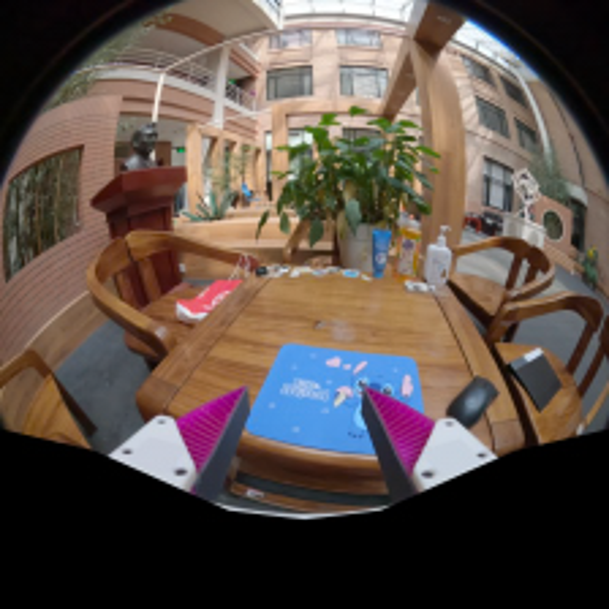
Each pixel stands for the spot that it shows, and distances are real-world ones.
A straight line from pixel <474, 199> to pixel <449, 207> would be 601.8 cm long.
The distance from the camera to pixel <474, 199> is 526.1 cm.
Pixel <343, 305> is at a depth of 60.4 cm.
The camera sees pixel <305, 229> at a depth of 134.3 cm.
Of pixel <482, 343> and pixel <449, 207>, the lower depth value goes to pixel <482, 343>.
